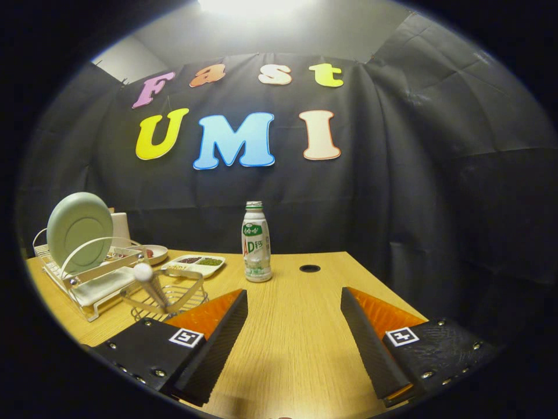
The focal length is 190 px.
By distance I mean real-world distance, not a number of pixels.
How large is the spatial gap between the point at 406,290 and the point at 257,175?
31.77 inches

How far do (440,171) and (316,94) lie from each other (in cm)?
71.8

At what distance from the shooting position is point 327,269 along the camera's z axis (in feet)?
1.532

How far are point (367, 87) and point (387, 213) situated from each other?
2.621 feet

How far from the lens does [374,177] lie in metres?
0.747

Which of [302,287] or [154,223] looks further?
[154,223]

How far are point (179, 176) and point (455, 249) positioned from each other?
1.082 metres

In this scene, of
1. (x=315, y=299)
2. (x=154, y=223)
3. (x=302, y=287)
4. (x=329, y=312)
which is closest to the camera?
(x=329, y=312)

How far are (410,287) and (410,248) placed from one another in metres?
0.179

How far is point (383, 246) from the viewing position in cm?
71.5

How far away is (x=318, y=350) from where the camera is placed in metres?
0.160

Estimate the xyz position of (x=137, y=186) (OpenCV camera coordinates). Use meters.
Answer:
(-0.692, -0.135, 0.730)

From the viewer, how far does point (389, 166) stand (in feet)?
2.335

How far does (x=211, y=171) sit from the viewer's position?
75.6 cm

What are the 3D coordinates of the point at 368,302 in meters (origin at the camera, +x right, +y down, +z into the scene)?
(0.061, 0.075, 0.108)

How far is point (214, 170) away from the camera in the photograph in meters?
0.757

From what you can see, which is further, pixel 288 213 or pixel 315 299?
pixel 288 213

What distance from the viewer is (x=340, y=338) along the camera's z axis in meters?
0.177

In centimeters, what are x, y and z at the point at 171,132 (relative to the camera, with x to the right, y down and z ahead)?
(-53.5, -42.7, 74.9)

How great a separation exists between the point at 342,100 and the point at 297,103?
0.787 ft

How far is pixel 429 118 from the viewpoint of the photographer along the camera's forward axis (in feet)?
1.478

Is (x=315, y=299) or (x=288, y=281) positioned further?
(x=288, y=281)

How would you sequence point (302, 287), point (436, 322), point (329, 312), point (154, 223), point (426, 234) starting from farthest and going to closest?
1. point (154, 223)
2. point (426, 234)
3. point (302, 287)
4. point (329, 312)
5. point (436, 322)
